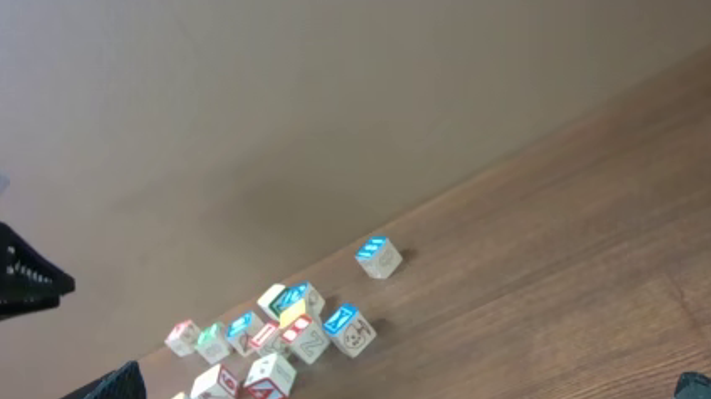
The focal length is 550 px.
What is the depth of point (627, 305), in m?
0.340
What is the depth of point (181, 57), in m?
0.581
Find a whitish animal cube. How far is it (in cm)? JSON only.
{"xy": [347, 326], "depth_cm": 45.9}
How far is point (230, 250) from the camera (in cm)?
68.9
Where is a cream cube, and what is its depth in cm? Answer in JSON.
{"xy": [269, 383], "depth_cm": 46.5}
